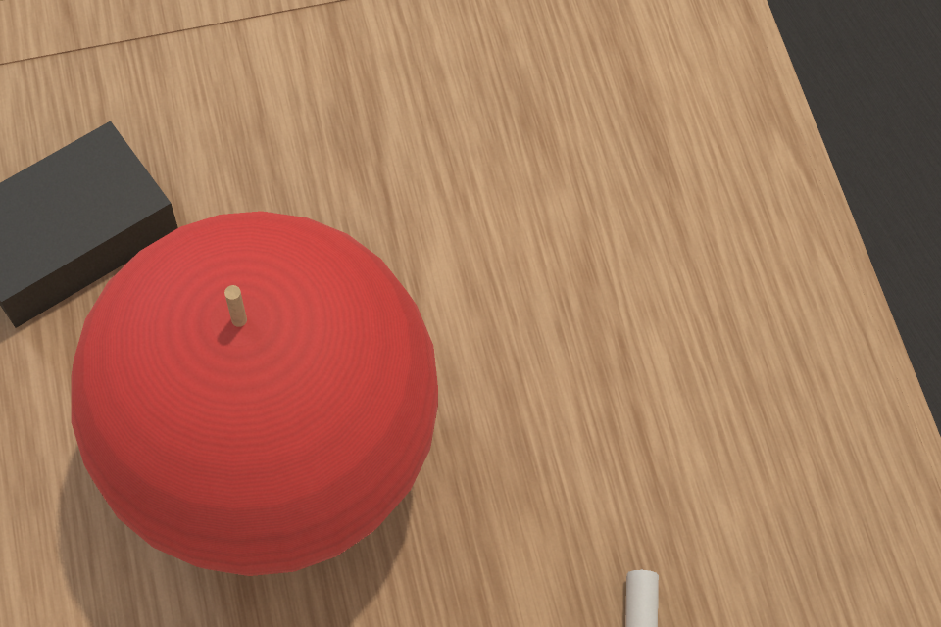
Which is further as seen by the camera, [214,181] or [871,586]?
[214,181]

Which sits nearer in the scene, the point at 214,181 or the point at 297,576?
the point at 297,576

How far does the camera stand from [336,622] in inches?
12.03

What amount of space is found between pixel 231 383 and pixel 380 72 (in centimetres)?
11.8

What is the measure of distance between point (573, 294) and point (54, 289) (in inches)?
4.16

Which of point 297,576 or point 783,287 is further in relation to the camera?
point 783,287

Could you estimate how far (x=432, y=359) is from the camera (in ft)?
0.951

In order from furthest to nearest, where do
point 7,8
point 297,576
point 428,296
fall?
1. point 7,8
2. point 428,296
3. point 297,576

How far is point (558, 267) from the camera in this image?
1.113ft

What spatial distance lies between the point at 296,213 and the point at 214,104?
3.3 centimetres

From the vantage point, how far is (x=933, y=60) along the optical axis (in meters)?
2.120

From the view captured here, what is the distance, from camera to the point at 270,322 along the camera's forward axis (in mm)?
266

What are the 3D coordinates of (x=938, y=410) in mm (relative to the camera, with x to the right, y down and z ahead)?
(548, 114, 1904)

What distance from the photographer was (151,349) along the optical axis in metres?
0.266

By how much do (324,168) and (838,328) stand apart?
11.3 centimetres

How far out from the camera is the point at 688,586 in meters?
0.310

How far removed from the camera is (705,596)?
30.9cm

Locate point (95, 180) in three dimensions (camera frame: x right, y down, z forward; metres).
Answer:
(-0.077, -0.027, 0.332)

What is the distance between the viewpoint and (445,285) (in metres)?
0.337

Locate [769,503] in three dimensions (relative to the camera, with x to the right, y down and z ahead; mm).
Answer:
(59, 37, 318)

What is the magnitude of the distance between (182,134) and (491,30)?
73 mm

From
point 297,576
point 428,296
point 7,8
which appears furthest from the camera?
point 7,8

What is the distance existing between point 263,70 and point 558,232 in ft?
0.249
